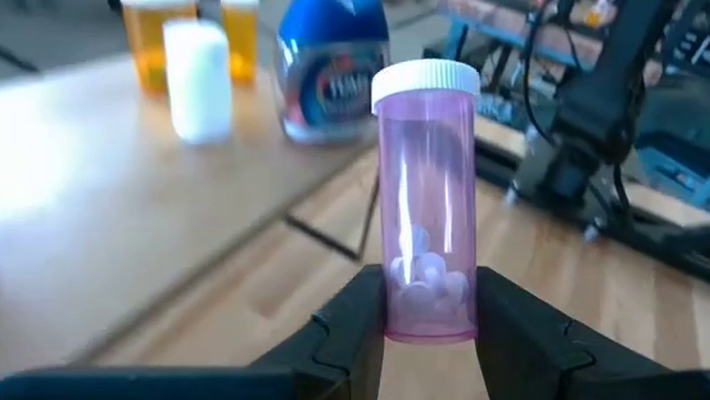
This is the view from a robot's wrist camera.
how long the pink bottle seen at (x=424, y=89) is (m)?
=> approximately 0.069 m
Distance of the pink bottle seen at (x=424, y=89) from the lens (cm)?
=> approximately 10.2 cm
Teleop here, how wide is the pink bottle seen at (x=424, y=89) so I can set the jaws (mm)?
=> approximately 24 mm
